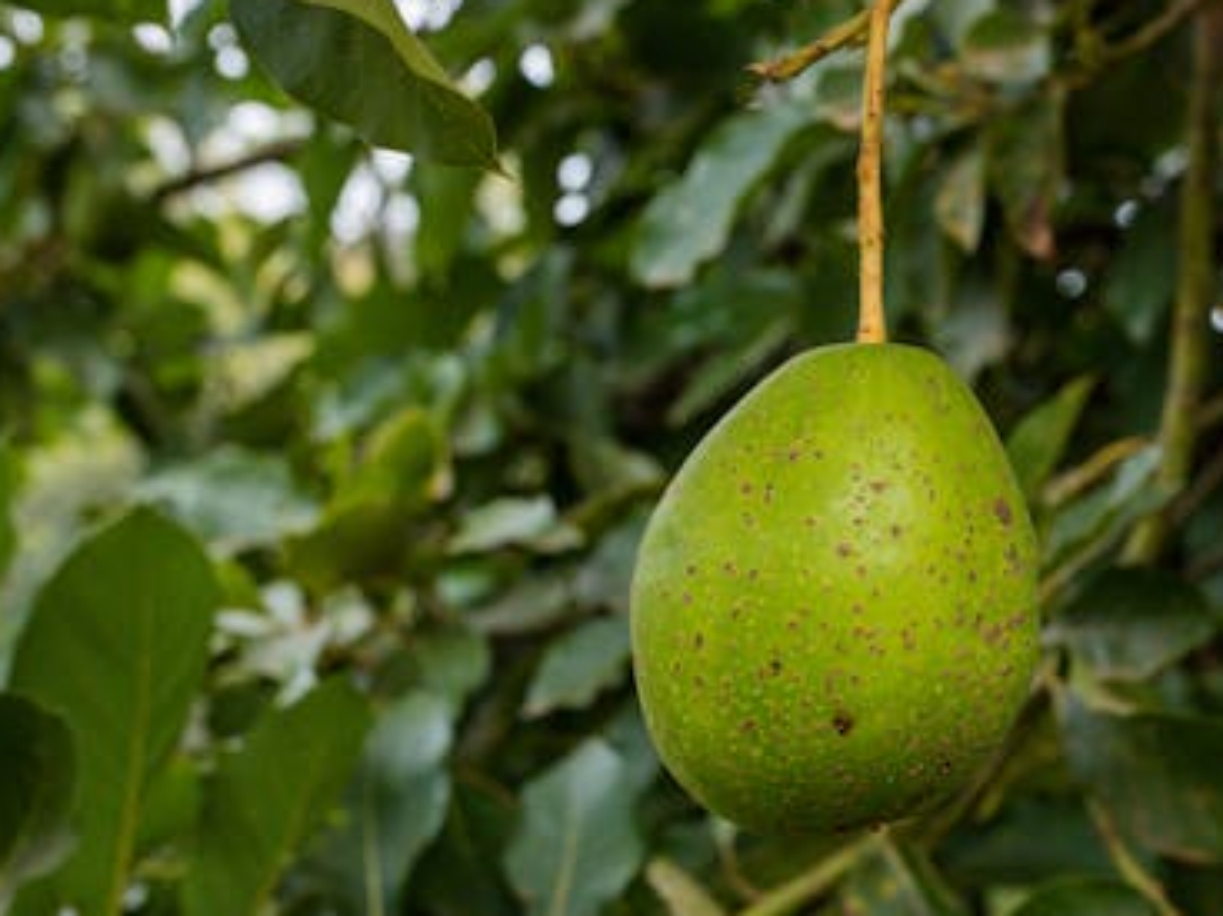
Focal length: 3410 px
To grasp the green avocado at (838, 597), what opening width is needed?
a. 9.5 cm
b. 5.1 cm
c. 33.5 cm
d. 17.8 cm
a
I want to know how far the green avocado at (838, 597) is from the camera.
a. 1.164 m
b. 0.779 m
b
